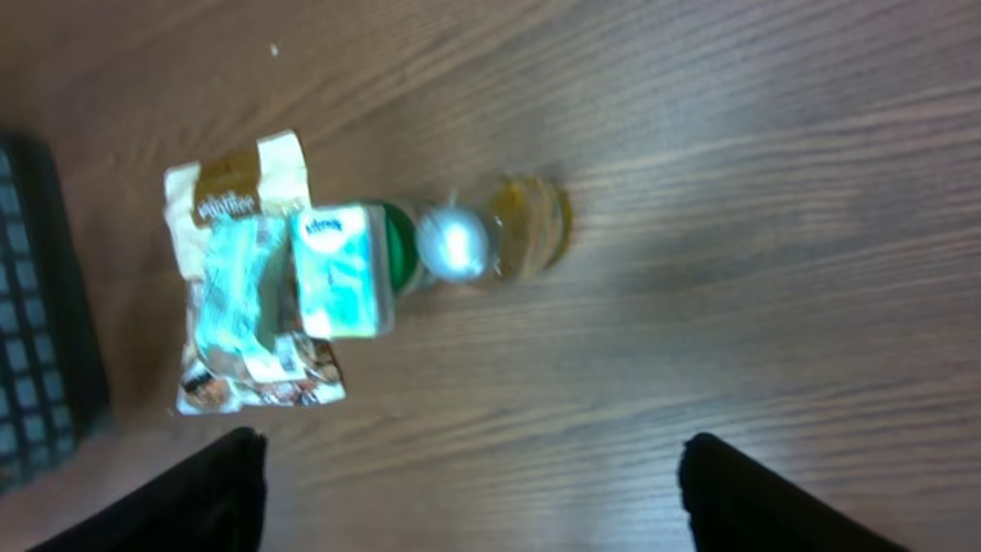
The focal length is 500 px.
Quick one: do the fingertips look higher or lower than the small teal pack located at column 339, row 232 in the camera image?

lower

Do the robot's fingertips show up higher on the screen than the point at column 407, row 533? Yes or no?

yes

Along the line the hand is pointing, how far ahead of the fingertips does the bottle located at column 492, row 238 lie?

about 12.3 cm

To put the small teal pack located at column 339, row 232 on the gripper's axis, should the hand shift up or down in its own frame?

down

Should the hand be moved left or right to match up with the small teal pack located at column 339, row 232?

left

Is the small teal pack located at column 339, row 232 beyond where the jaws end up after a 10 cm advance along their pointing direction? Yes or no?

yes

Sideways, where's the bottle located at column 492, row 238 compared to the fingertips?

0.2 cm to the right

